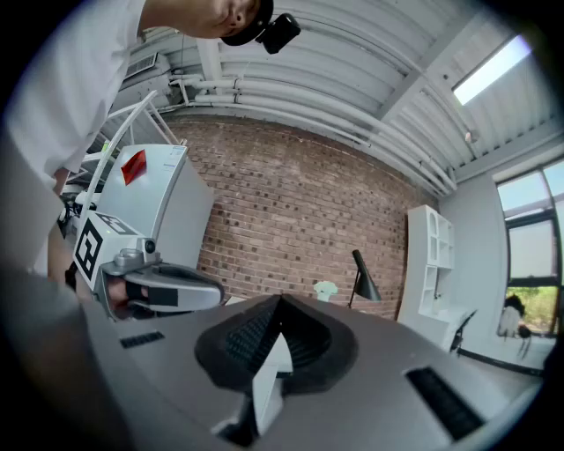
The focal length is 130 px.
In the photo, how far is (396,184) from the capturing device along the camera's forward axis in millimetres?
1427

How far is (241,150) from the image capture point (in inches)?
46.50

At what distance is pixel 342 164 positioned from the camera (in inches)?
52.07

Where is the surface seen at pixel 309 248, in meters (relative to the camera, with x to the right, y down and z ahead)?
(0.224, 0.201, 1.101)

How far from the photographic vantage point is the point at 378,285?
3.721 ft

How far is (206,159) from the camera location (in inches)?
43.93

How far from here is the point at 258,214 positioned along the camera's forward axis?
109.2 centimetres

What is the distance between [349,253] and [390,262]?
0.591 metres

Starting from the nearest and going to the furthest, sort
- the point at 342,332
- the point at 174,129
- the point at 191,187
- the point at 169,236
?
the point at 342,332
the point at 169,236
the point at 191,187
the point at 174,129

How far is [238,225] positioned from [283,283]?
0.596 m

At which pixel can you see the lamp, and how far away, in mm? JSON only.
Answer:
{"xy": [363, 277], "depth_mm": 618}

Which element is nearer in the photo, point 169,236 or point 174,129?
point 169,236

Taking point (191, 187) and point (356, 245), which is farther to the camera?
point (356, 245)

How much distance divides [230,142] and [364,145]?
5.206ft

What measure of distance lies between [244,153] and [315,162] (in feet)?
2.324

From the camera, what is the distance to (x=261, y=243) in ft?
3.456

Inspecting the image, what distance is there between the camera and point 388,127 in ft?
3.224

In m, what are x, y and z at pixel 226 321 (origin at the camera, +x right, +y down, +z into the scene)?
(-0.031, 0.052, 0.060)
